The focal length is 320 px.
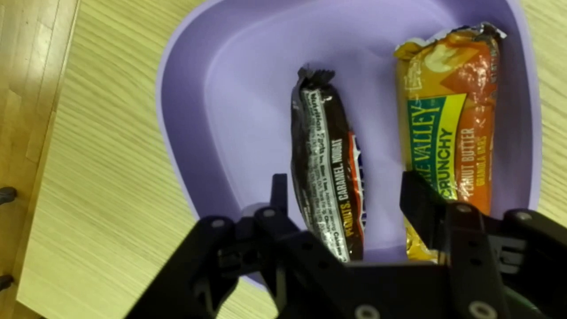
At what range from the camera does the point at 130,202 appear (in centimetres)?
24.9

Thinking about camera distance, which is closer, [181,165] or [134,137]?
[181,165]

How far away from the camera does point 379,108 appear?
0.18 metres

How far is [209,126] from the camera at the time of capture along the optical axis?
20.8 centimetres

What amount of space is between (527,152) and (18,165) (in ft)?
5.44

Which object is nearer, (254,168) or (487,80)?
(487,80)

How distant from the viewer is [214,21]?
168 mm

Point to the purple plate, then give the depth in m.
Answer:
(247, 98), 0.197 m

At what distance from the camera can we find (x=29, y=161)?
1282mm

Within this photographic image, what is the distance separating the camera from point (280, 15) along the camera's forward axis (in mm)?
173

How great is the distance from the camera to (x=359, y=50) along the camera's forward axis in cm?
17.3

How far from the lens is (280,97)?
0.19m

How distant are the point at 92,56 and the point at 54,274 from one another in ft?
0.71

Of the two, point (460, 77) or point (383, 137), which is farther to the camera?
point (383, 137)

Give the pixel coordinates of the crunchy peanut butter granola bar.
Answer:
[470,115]

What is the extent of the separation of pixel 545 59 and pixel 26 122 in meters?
1.53

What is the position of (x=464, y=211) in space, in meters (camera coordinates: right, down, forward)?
(0.064, 0.020, 0.117)

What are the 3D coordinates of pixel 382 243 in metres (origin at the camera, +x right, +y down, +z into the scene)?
(0.062, 0.057, 0.210)

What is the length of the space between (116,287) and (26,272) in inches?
3.90
